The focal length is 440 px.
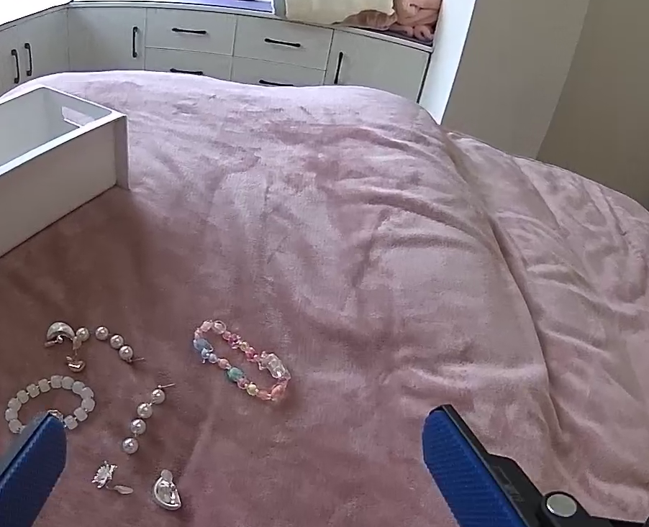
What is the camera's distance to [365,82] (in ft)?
5.228

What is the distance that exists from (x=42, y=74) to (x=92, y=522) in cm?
167.6

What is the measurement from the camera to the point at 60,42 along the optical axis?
1372 millimetres

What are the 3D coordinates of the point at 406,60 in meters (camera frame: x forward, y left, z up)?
(1.530, -0.332, 0.759)

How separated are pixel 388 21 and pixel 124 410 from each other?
1.582m

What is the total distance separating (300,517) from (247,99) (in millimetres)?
632

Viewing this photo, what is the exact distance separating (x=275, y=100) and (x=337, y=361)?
50.1 cm

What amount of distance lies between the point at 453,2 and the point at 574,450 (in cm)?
142.7

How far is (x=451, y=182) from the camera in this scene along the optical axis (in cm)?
55.9

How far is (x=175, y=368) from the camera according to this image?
1.095 feet

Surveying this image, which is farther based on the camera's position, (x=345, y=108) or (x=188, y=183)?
(x=345, y=108)

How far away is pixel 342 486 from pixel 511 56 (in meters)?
1.343

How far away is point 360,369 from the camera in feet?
1.175

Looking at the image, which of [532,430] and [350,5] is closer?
[532,430]

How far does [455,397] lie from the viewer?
1.077ft

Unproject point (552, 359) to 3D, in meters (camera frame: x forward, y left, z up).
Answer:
(0.401, -0.236, -0.093)

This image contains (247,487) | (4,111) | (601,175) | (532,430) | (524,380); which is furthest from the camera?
(601,175)

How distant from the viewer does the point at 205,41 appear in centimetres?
148.8

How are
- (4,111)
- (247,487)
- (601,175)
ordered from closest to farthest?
1. (247,487)
2. (4,111)
3. (601,175)

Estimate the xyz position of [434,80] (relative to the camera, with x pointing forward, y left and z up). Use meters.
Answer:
(1.452, -0.410, 0.648)

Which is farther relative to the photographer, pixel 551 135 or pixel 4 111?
pixel 551 135

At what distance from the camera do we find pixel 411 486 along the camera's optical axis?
27.7 centimetres

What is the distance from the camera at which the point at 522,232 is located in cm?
58.0
